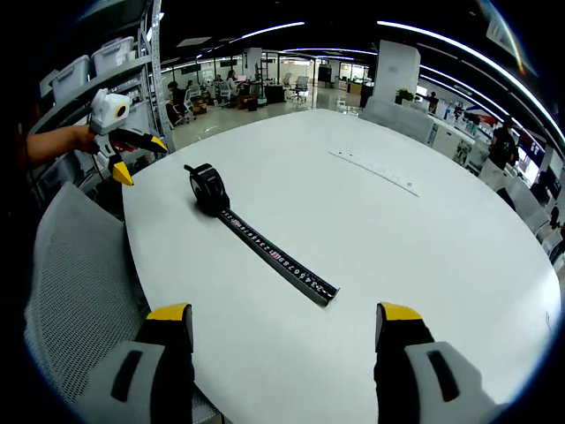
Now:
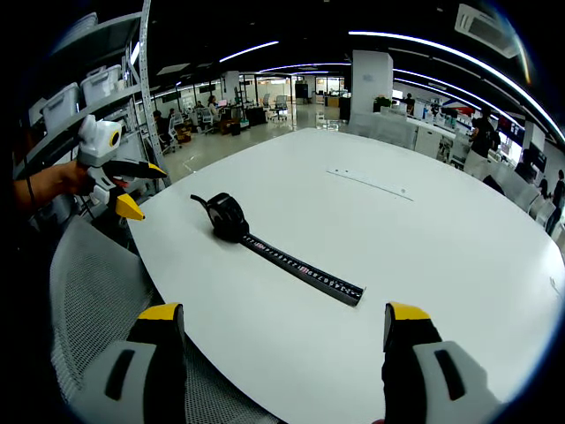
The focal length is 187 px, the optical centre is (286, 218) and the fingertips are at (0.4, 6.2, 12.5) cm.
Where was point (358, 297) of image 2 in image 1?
[329, 297]
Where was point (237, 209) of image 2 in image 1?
[217, 182]
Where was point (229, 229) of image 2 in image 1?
[209, 201]
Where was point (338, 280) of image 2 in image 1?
[311, 274]
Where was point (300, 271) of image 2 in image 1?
[271, 256]
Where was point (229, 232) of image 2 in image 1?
[208, 205]
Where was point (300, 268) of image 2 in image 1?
[272, 253]
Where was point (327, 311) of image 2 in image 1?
[292, 306]
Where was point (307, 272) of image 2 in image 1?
[278, 259]
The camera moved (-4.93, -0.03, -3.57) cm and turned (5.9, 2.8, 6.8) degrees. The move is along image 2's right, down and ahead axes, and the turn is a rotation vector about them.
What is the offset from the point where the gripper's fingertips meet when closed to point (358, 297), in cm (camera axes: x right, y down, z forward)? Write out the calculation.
Match in image 1: (329, 297)
Lens distortion: too large to triangulate
Estimated depth ≈ 24.7 cm
Right of the camera ≈ 10.7 cm
Down from the camera ≈ 11.7 cm
From the fingertips = (right, down, depth) - fingertips = (10.7, 11.7, 24.7) - (0.4, 6.2, 12.5) = (10.3, 5.5, 12.2) cm
Would closing now pinch that exact spot? no
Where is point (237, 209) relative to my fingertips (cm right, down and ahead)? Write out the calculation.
Match in image 1: (217, 182)
Lens distortion: too large to triangulate
Estimated depth ≈ 35.2 cm
Right of the camera ≈ -9.4 cm
Down from the camera ≈ -1.7 cm
From the fingertips = (right, down, depth) - fingertips = (-9.4, -1.7, 35.2) - (0.4, 6.2, 12.5) = (-9.8, -7.9, 22.7) cm
Would closing now pinch that exact spot? no
